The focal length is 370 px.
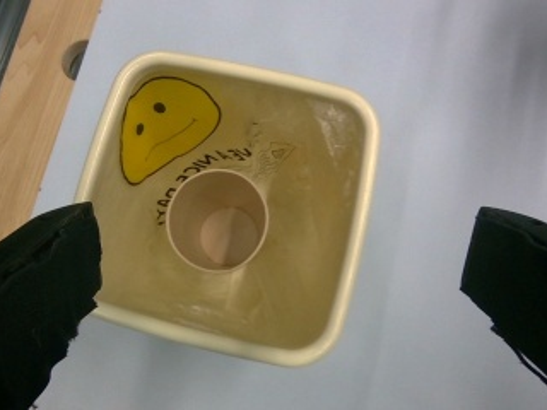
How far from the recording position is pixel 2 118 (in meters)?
0.39

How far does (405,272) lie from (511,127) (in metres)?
0.17

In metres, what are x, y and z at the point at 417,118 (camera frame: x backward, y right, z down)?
(-0.364, 0.137, -0.082)

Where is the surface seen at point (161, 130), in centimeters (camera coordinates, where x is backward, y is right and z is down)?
(-25.8, -7.9, -5.3)

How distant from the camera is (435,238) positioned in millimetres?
345

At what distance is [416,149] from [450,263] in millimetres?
109

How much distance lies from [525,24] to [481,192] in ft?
0.58

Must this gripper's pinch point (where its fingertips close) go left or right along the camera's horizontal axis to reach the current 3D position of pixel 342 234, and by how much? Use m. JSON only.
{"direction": "right", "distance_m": 0.037}

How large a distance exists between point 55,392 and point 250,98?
314 mm

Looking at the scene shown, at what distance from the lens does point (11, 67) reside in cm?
40.0

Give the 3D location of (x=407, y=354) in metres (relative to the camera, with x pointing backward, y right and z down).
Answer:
(-0.329, 0.115, 0.129)

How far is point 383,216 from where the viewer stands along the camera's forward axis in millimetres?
349

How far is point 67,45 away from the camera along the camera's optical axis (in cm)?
40.3

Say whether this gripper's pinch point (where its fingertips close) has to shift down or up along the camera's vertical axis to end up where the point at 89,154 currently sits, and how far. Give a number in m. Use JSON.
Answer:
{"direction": "up", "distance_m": 0.036}

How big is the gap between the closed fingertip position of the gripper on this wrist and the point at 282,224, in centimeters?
20.5

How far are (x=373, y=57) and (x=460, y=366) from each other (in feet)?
0.97

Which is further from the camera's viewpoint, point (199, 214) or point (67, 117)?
point (67, 117)

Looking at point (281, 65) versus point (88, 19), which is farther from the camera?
point (88, 19)

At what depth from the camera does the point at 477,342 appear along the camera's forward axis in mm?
331

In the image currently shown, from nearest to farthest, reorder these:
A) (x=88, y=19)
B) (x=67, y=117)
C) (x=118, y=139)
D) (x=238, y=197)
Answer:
(x=118, y=139)
(x=238, y=197)
(x=67, y=117)
(x=88, y=19)

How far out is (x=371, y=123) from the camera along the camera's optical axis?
0.21 meters

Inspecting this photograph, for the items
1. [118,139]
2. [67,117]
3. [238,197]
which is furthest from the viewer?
[67,117]

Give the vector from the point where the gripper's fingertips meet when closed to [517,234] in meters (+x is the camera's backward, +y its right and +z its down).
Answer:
(0.039, 0.046, -0.002)

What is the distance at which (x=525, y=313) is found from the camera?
0.07 m

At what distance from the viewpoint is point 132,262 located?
25.6 cm

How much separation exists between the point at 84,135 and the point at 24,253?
0.34m

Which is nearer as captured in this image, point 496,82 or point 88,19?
point 496,82
